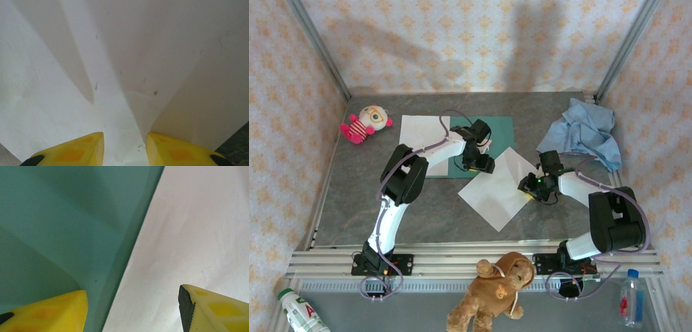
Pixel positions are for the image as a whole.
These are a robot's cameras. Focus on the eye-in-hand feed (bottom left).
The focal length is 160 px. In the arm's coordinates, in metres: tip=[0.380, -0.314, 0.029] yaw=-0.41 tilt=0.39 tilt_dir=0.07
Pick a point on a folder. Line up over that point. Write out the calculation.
Folder: pixel (182, 232)
Spot straight below the gripper: (127, 284)
Error right in the picture ≈ 0.037 m
Error up in the picture ≈ 0.029 m
Picture right, in the arm's axes = (cos(yaw), sin(yaw)) = (cos(-0.41), sin(-0.41)) = (0.917, -0.399)
Picture up, in the arm's axes = (-sin(yaw), cos(yaw)) = (0.399, 0.917)
Move = error right × picture right + error up × picture up = 0.037 × (0.917, -0.399) + 0.029 × (0.399, 0.917) = (0.045, 0.012) m
Target = tip + move = (0.380, -0.314) + (0.045, 0.012) = (0.425, -0.302) m
Distance to move = √(0.045² + 0.012²) = 0.047 m
Already lined up (within 0.02 m)? 0.047 ≥ 0.02, so no
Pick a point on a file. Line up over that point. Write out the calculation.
File: pixel (199, 224)
Spot straight below the gripper: (127, 284)
Error right in the picture ≈ 0.050 m
Error up in the picture ≈ 0.034 m
Picture right, in the arm's axes = (cos(yaw), sin(yaw)) = (cos(-0.41), sin(-0.41)) = (0.917, -0.399)
Picture up, in the arm's axes = (-sin(yaw), cos(yaw)) = (0.399, 0.917)
Move = error right × picture right + error up × picture up = 0.050 × (0.917, -0.399) + 0.034 × (0.399, 0.917) = (0.059, 0.011) m
Target = tip + move = (0.380, -0.314) + (0.059, 0.011) = (0.439, -0.303) m
Distance to move = √(0.059² + 0.011²) = 0.060 m
Already lined up (within 0.02 m)? 0.060 ≥ 0.02, so no
